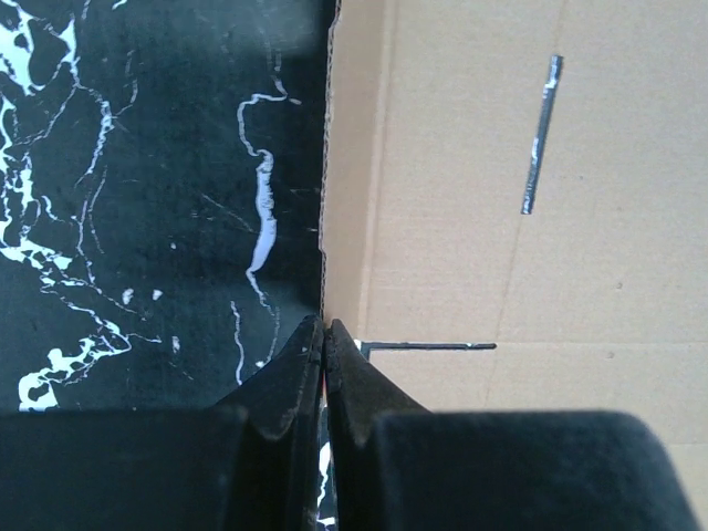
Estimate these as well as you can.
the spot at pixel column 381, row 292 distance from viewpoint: 20.3 centimetres
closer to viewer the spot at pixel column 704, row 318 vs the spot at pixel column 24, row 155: The spot at pixel column 24, row 155
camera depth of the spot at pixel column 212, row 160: 17.6 centimetres
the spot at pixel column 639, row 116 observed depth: 19.1 centimetres
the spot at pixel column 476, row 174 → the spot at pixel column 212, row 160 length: 10.2 centimetres
